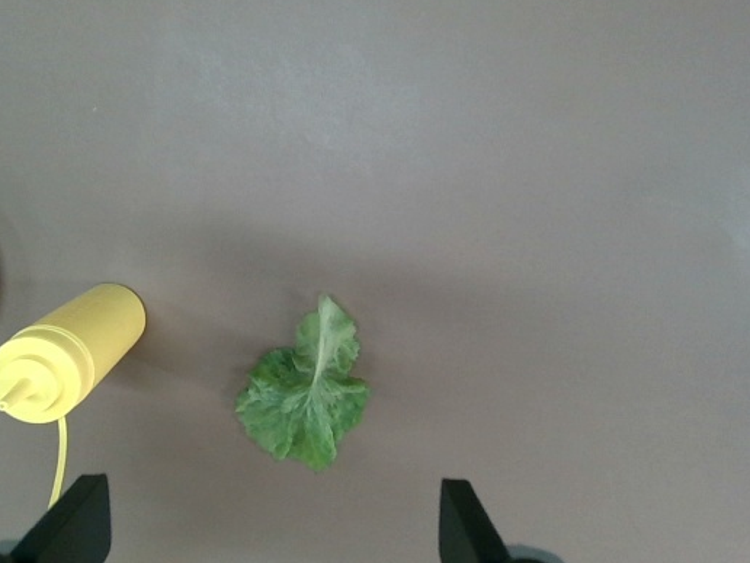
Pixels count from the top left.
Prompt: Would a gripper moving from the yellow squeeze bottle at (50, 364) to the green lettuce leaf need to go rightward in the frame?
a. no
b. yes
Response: b

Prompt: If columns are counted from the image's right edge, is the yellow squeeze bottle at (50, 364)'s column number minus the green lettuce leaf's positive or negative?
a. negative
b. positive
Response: b

